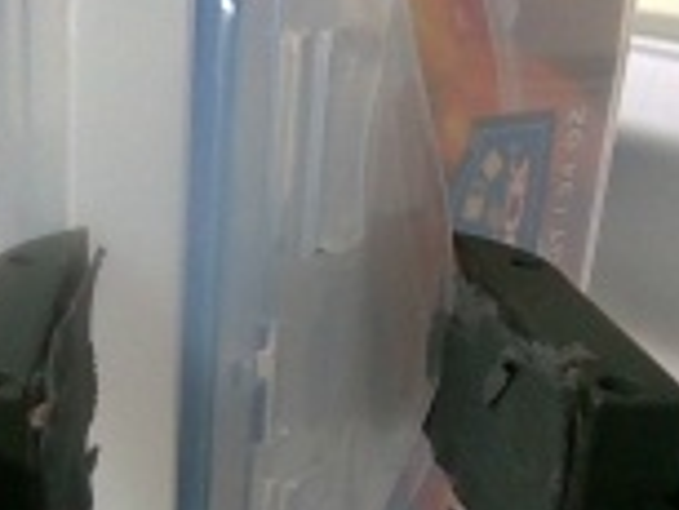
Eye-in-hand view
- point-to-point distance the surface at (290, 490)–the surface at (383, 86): 1.6 inches
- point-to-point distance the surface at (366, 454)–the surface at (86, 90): 2.0 inches
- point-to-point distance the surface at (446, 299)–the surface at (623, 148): 6.8 inches
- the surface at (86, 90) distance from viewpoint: 4.0 inches
